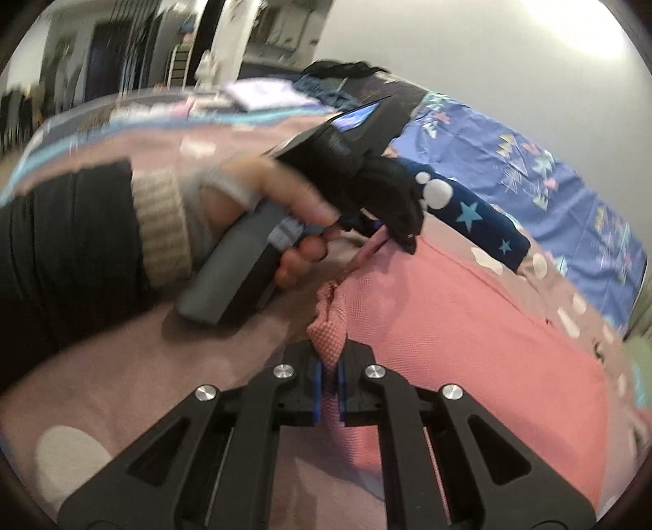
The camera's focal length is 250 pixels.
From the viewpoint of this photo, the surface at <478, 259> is 31.7 centimeters away.
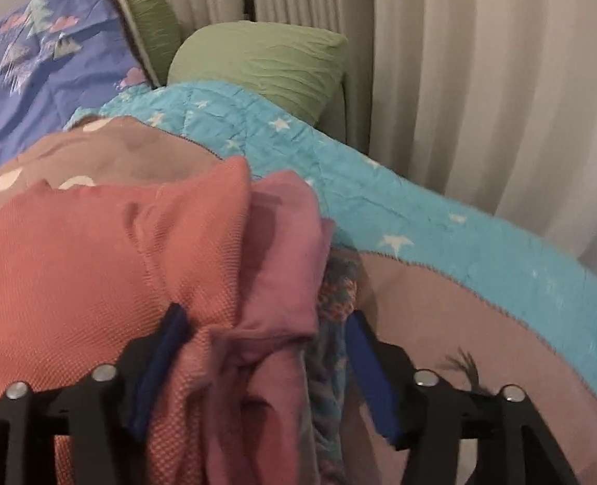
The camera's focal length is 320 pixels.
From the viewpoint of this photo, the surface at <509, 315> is 14.7 centimeters away.
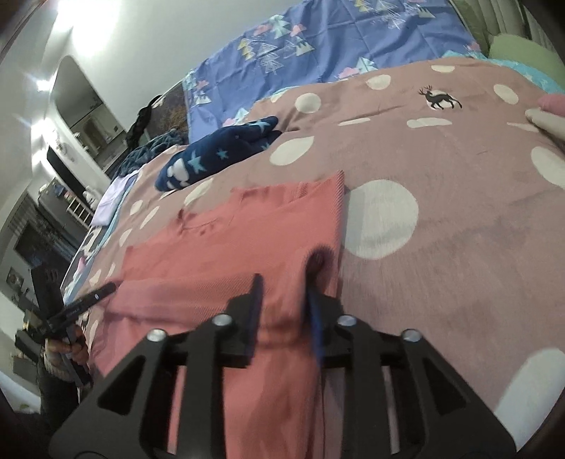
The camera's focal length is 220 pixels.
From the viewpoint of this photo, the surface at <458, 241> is 10.5 centimeters away.
